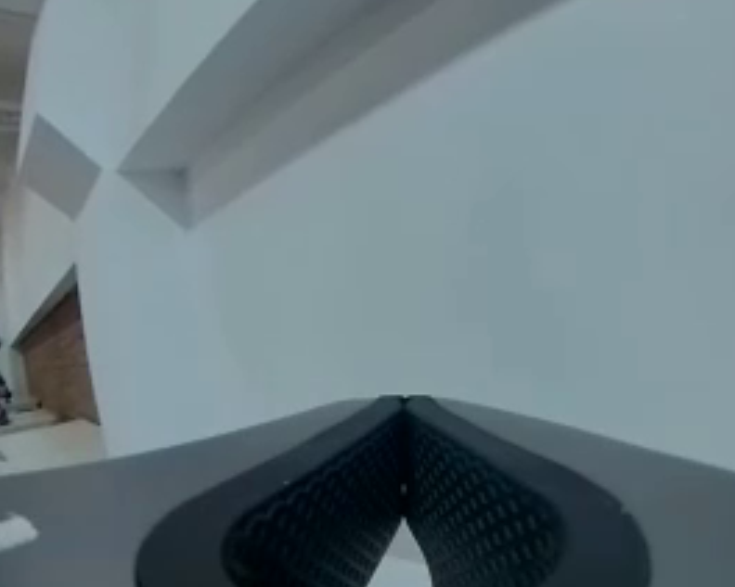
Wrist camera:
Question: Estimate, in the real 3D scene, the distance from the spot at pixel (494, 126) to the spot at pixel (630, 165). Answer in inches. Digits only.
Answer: 6.3

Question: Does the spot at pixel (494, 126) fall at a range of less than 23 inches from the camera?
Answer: Yes.

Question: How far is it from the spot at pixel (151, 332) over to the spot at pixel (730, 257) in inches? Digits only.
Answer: 38.4

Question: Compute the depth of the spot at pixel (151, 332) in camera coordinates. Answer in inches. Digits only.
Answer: 34.2

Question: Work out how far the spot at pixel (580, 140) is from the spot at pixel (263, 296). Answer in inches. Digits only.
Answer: 24.0

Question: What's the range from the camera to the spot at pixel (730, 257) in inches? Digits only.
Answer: 12.2

